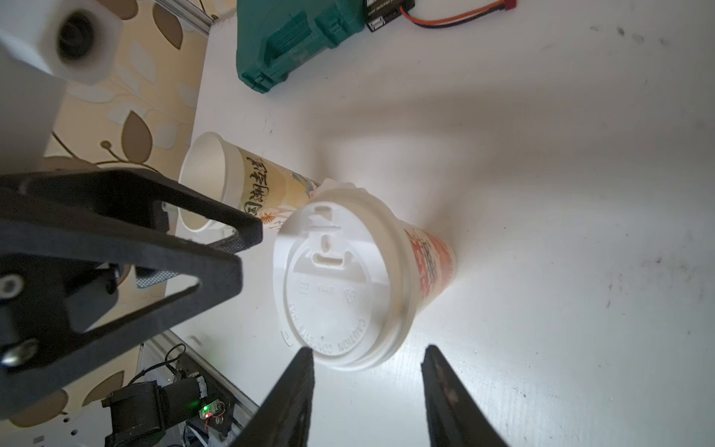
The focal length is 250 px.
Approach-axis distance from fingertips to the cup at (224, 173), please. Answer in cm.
Moving straight along its axis, the tool tip reaches the level of the cup at (224, 173) after 14.9 centimetres.
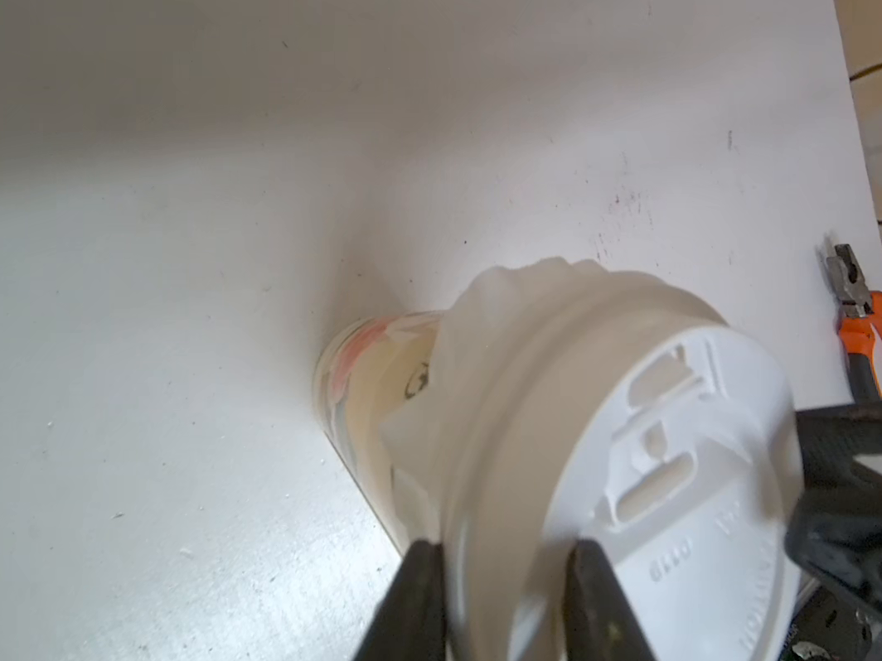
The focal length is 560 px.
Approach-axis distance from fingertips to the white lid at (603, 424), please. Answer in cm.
Moving straight along its axis, the tool tip reaches the level of the white lid at (603, 424) after 0.8 centimetres.
